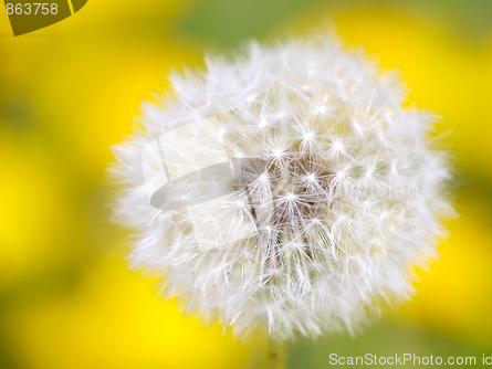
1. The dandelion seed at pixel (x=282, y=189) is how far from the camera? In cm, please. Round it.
I'd estimate 11 centimeters.
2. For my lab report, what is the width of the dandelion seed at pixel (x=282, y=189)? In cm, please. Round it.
roughly 4 centimeters
